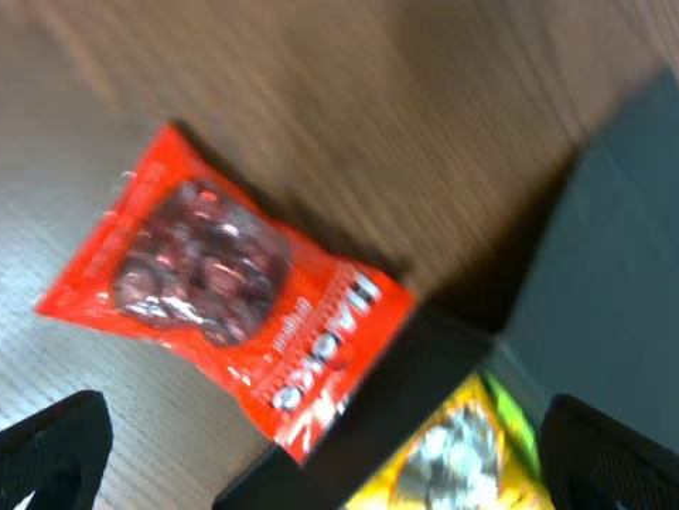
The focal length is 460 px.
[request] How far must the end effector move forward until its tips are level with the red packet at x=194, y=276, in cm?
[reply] The red packet at x=194, y=276: 12.9 cm.
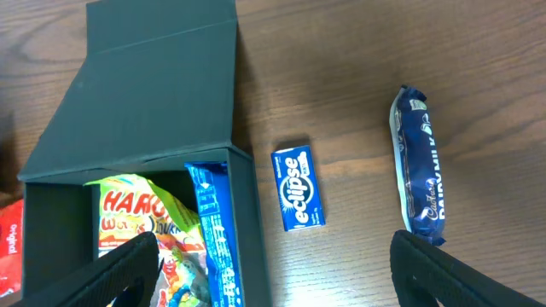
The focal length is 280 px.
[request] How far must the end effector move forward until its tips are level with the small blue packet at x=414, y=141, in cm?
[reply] The small blue packet at x=414, y=141: 15.9 cm.
